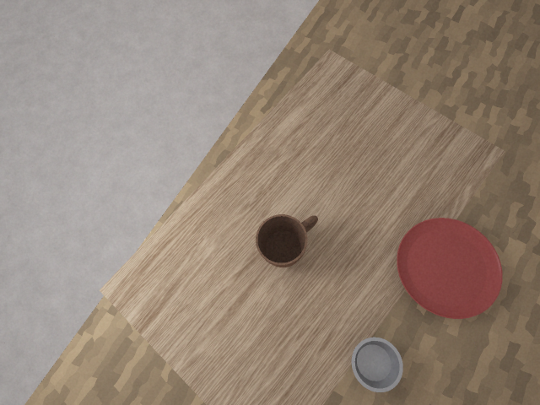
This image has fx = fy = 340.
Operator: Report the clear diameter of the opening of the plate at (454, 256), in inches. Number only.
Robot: 6.0
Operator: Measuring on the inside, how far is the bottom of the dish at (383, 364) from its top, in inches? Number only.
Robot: 0.9
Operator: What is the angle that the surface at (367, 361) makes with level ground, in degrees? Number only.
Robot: 0
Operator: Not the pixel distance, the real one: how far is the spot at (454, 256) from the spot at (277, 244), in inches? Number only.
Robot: 11.1
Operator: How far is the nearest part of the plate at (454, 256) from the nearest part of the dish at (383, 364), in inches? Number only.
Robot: 2.9
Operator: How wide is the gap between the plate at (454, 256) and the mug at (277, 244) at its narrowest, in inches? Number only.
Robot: 5.3
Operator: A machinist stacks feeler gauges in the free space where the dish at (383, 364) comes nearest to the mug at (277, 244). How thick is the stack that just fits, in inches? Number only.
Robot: 5.7
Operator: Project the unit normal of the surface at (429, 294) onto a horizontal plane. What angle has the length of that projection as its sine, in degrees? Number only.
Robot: 1
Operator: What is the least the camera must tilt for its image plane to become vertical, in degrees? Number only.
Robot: 70
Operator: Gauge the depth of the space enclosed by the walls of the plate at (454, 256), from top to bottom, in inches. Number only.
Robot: 0.4
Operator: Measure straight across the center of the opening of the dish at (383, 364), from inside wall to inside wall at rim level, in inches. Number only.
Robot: 2.4
